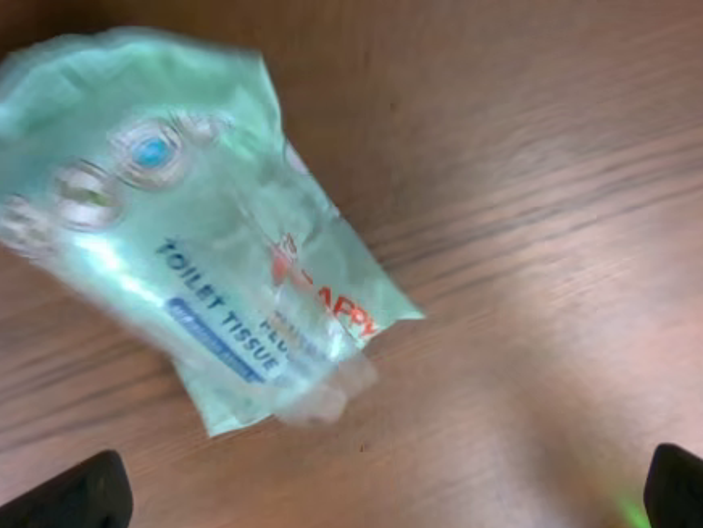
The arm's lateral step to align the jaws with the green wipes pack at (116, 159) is 0.055 metres left.
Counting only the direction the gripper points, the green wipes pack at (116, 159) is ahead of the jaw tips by 0.037 metres.
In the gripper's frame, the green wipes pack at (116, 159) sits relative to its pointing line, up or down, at 0.050 metres up.
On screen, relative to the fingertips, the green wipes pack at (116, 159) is higher.
